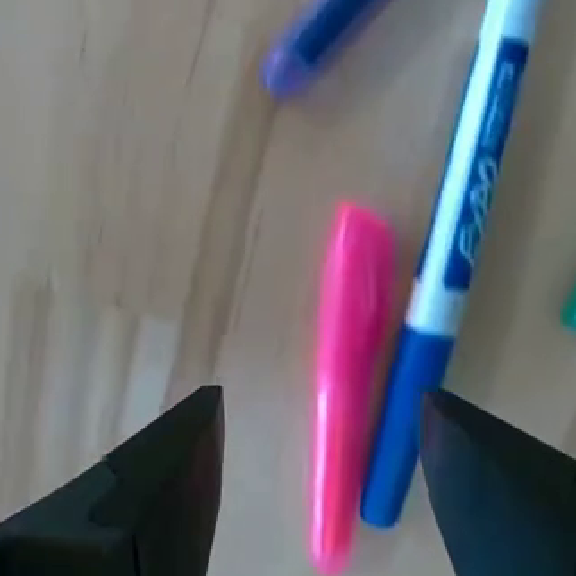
Operator: Compared with the spot now at the image centre, does the blue-and-white marker @ (x=453, y=260) slip out of the picture earlier or later when the camera turns right?
Robot: Later
Operator: If a reach ended at the pink marker @ (x=340, y=378) instead of the blue-and-white marker @ (x=453, y=260), which way must the arm go to fix it, right or left?
Robot: Right
